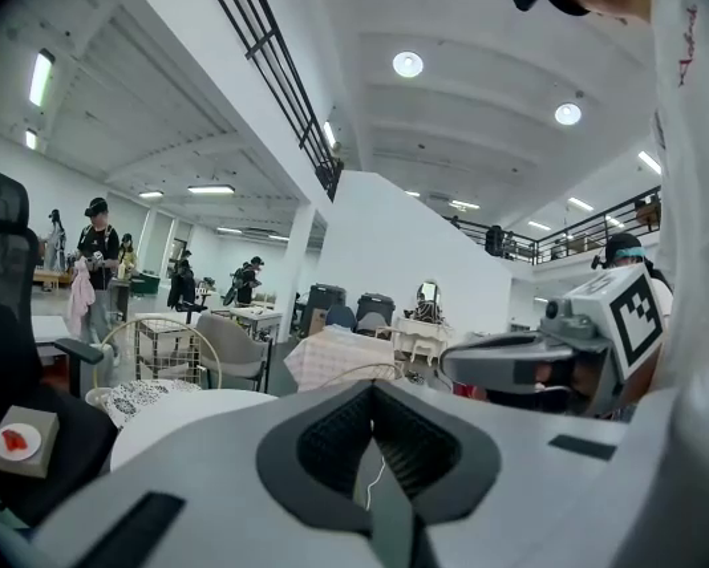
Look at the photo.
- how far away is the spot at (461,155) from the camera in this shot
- 17.1 feet
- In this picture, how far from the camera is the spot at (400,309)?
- 12.4 feet
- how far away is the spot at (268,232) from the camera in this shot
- 20.0 feet
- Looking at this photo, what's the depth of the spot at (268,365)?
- 4.5 feet
